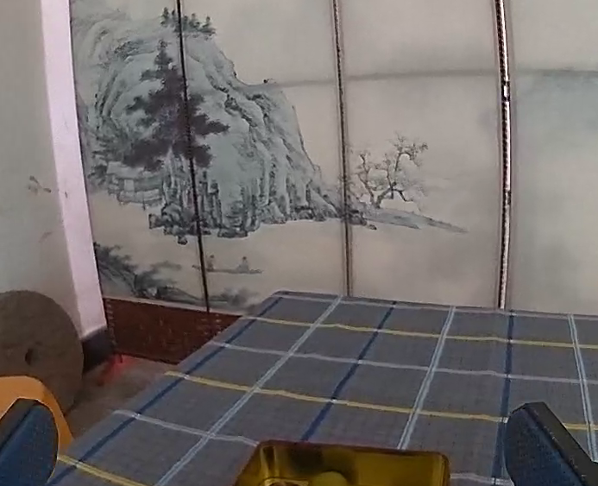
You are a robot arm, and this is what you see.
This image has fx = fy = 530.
Q: How much distance separates the camera from the spot at <336, 203>?
A: In this image, the depth of the spot at <336, 203> is roughly 4.8 ft.
Q: I'd like the distance from the camera to the spot at <486, 26>.
A: Seen from the camera, the spot at <486, 26> lies at a depth of 3.4 ft.
Q: Could you estimate how far the spot at <170, 200> is from the camera?
A: The camera is separated from the spot at <170, 200> by 5.5 ft.
